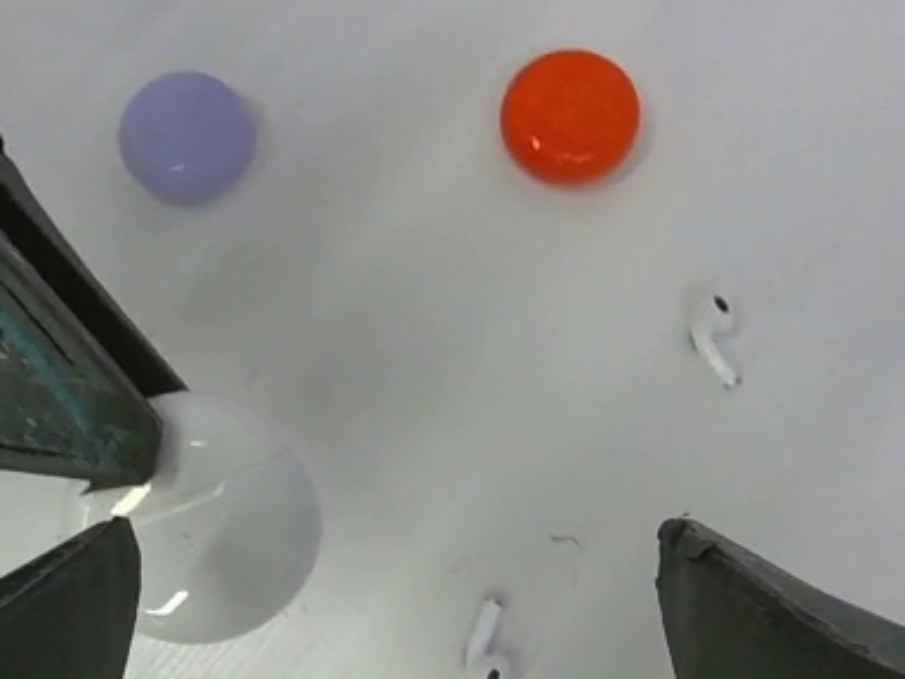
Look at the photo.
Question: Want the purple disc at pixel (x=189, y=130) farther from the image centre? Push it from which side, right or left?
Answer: right

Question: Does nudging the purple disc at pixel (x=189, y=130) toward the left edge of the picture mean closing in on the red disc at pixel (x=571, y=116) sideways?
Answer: no

